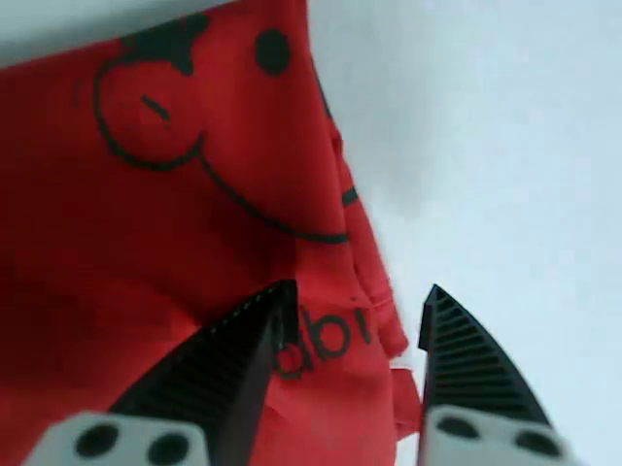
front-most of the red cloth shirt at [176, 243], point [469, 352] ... Point [469, 352].
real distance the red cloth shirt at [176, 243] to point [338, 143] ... 6 centimetres.
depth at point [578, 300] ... 18 centimetres.
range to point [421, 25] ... 14 centimetres.
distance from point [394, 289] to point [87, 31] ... 12 centimetres.
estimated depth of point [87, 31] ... 12 centimetres.
